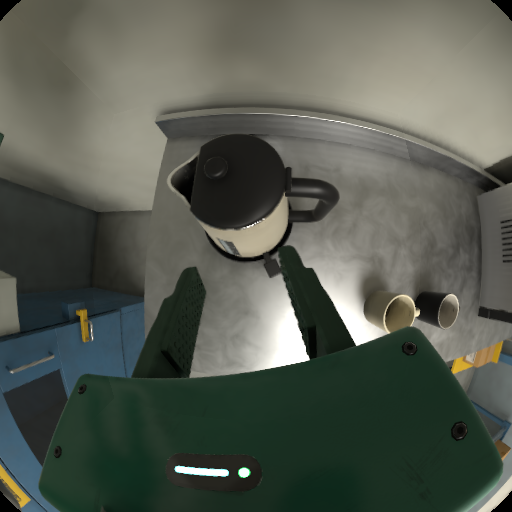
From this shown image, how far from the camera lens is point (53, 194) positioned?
0.86 m

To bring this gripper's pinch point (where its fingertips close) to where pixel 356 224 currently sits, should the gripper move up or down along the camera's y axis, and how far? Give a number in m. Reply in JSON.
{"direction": "up", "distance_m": 0.075}

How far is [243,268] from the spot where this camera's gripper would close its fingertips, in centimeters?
28.2

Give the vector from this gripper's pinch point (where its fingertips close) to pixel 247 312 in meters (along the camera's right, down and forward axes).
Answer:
(-0.006, 0.110, 0.276)

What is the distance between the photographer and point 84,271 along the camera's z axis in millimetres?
1276

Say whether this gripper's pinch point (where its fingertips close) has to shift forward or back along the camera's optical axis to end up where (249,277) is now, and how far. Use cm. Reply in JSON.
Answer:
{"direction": "forward", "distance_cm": 27.9}

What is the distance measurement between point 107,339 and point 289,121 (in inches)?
44.53

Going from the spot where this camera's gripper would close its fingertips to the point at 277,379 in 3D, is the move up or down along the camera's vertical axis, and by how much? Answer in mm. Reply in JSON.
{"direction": "down", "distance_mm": 22}

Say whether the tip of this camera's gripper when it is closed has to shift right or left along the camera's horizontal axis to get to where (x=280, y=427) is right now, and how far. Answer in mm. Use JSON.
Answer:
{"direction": "right", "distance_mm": 16}

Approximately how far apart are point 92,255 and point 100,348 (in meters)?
1.00

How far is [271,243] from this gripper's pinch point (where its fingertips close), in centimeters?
20.6

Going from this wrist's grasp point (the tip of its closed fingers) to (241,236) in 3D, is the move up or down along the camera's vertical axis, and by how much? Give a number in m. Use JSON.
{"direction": "up", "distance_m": 0.029}

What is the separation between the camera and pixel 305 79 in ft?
0.93

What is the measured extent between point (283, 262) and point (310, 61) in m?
0.36

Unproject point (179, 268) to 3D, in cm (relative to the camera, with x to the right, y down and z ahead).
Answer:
(-16.6, 2.7, 43.4)

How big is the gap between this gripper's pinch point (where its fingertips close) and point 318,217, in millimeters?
220

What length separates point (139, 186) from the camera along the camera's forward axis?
0.89m

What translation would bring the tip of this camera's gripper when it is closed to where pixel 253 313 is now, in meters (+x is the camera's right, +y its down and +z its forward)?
(0.006, 0.112, 0.275)

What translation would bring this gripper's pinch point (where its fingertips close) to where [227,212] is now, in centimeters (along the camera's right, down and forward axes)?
(-1.8, -5.0, 6.3)

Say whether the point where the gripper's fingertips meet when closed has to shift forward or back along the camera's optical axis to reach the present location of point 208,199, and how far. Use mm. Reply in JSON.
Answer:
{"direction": "forward", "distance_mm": 64}
